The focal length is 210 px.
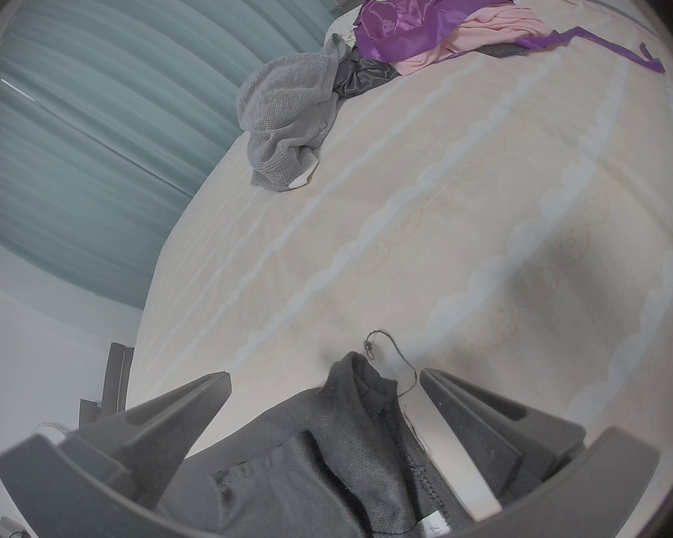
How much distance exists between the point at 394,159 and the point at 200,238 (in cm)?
47.0

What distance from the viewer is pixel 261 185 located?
9.94 inches

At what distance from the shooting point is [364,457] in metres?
0.073

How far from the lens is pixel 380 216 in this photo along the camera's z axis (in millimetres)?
144

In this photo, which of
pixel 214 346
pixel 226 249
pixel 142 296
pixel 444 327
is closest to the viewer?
pixel 444 327

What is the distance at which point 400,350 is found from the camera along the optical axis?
0.103 m

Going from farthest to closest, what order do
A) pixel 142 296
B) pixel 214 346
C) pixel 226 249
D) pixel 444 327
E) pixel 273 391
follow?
pixel 142 296 → pixel 226 249 → pixel 214 346 → pixel 273 391 → pixel 444 327

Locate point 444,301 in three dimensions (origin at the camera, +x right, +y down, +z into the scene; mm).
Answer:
(55, 16, 99)

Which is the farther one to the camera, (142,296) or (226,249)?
(142,296)

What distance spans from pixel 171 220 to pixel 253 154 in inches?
62.28

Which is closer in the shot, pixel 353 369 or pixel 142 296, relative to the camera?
pixel 353 369

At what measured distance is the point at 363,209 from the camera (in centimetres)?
15.7

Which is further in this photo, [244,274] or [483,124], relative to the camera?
[244,274]

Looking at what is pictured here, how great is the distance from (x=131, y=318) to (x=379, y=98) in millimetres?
2772

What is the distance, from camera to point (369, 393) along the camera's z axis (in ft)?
0.294

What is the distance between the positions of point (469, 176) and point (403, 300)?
9.0cm

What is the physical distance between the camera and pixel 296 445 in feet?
0.302

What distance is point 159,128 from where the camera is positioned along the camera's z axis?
2.768ft

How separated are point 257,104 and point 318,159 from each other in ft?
0.372

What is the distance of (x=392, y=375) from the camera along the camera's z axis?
3.91 inches

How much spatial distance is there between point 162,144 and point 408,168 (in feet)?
5.057

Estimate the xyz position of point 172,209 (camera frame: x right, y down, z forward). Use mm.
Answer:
(-1202, -445, 1229)

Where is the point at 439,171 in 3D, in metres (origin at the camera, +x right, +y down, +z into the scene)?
(0.072, -0.067, 0.129)
